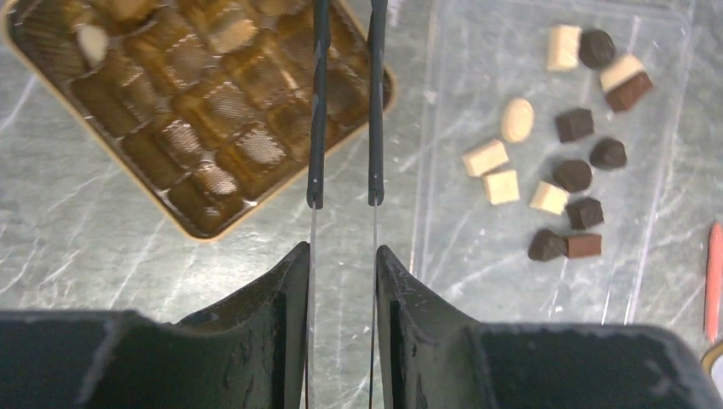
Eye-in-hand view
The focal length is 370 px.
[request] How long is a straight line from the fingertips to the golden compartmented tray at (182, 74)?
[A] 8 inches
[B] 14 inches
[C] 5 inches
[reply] [A]
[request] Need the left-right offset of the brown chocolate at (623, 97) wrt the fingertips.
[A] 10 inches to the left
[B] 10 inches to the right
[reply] [B]
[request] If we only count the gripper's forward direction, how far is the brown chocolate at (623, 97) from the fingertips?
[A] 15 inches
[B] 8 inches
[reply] [B]
